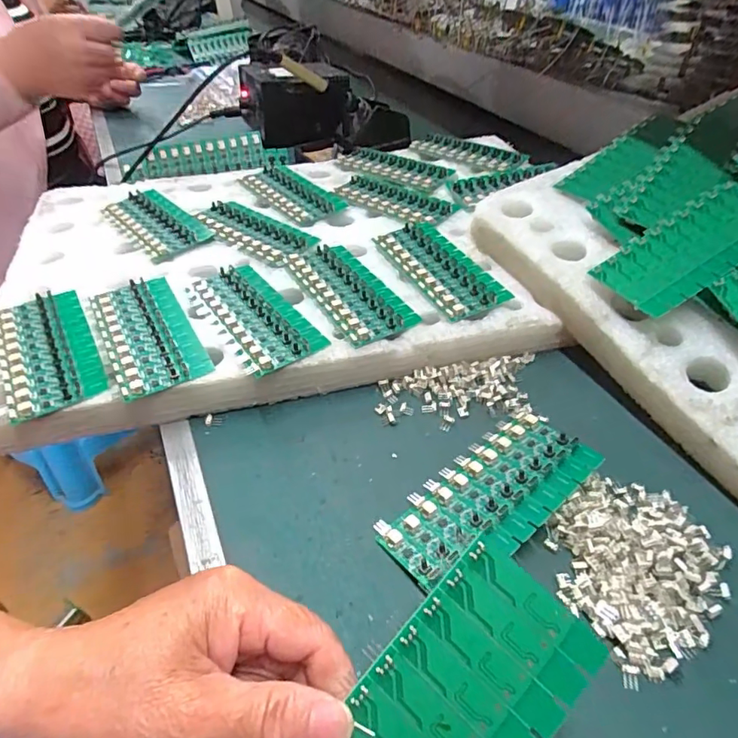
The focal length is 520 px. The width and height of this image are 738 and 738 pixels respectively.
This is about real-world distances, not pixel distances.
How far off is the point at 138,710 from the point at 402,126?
0.697m

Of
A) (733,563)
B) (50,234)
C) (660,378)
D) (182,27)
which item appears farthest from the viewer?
(182,27)

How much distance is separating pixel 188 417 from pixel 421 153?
1.477 ft

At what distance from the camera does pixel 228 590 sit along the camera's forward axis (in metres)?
0.199

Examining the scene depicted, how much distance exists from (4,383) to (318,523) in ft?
0.786

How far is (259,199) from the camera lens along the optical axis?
0.566m

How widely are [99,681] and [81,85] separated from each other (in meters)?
0.721

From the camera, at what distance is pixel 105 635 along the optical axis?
7.29 inches

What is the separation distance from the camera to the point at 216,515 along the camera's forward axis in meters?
0.321

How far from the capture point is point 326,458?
0.352 metres

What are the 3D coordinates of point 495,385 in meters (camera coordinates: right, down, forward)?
(0.097, 0.013, 0.392)

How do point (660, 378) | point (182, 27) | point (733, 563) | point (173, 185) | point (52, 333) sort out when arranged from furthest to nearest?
point (182, 27) > point (173, 185) > point (52, 333) > point (660, 378) > point (733, 563)

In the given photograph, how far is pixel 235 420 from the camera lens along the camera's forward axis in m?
0.381

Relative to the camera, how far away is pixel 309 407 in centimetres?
38.8

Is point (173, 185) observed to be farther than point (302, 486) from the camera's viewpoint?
Yes

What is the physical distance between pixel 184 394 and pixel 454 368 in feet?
0.661

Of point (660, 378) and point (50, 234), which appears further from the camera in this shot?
point (50, 234)

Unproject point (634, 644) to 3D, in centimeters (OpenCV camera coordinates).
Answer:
(13.2, 13.7, 25.6)

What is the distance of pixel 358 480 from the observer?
13.37 inches

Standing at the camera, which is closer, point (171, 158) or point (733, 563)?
point (733, 563)

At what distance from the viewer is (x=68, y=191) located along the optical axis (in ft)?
1.915

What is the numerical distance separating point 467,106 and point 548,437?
689mm

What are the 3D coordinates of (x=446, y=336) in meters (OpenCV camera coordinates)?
(0.060, -0.025, 0.394)
